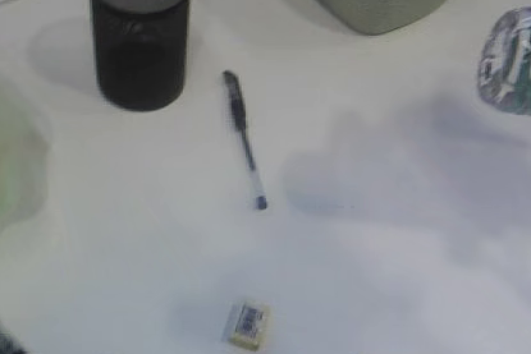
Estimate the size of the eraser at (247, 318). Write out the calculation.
Real span ≈ 3.3 cm
Endpoints: (239, 346), (253, 303)
Span in pixels = √((253 − 239)² + (346 − 303)²) = 45 px
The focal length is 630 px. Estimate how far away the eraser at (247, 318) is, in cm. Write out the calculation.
Distance from the camera = focal length × real span ÷ span in pixels = 630 × 3.3 ÷ 45 = 46.2 cm
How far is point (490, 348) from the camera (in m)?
0.47
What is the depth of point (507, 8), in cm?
67.5
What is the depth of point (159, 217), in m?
0.50
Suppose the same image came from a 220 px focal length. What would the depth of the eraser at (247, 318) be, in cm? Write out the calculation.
Distance from the camera = focal length × real span ÷ span in pixels = 220 × 3.3 ÷ 45 = 16.1 cm
